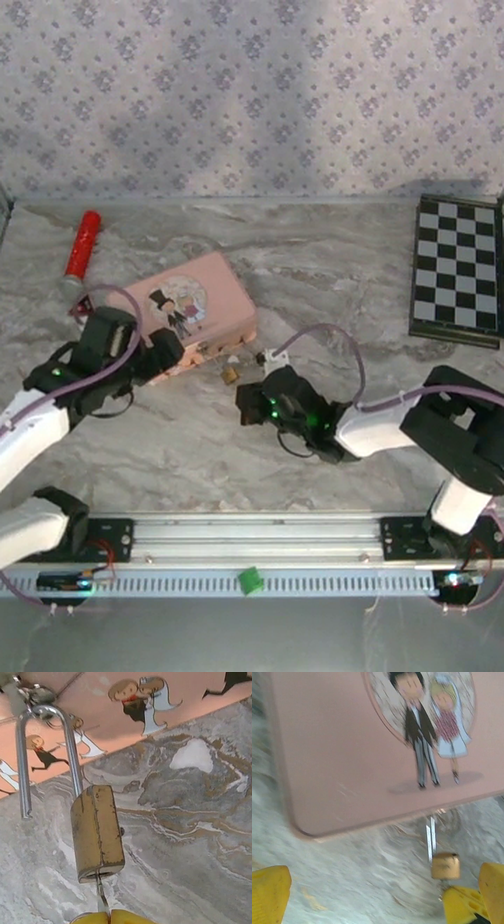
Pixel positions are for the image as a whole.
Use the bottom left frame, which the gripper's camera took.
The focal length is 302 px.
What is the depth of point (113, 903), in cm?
13.8
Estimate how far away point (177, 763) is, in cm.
14.8
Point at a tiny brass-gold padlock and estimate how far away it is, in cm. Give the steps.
Location: (98, 834)
Edge pixels: (91, 785), (102, 877)
Size in pixels = sqrt((102 - 91)^2 + (877 - 785)^2) = 93 px
True size: about 2.9 cm
Distance = focal length * true size / size in pixels = 302 * 2.9 / 93 = 9.4 cm
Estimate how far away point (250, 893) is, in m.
0.11
